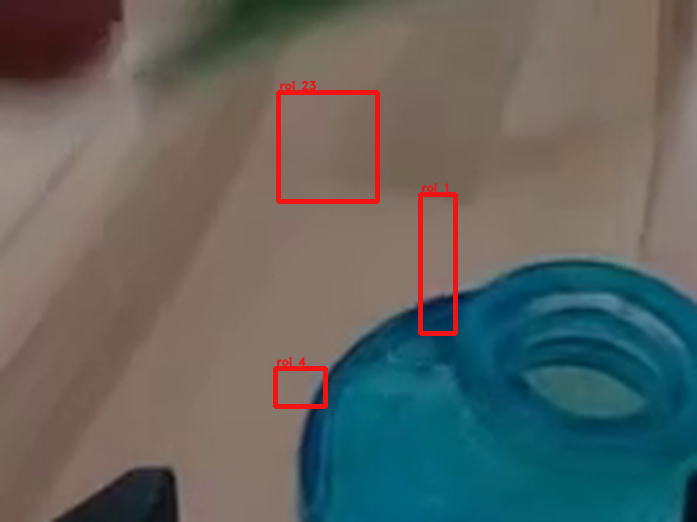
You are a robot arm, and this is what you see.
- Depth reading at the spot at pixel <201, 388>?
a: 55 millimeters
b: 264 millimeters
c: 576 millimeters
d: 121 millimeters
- b
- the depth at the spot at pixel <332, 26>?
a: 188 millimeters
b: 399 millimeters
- b
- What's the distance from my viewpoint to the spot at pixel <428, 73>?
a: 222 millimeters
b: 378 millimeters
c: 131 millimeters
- b
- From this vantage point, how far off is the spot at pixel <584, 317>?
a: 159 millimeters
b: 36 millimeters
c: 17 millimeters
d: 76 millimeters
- a
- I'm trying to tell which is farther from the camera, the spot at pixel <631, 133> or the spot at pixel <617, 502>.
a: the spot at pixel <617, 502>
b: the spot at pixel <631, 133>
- b
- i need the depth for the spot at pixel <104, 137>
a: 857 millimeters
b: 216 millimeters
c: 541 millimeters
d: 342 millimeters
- d
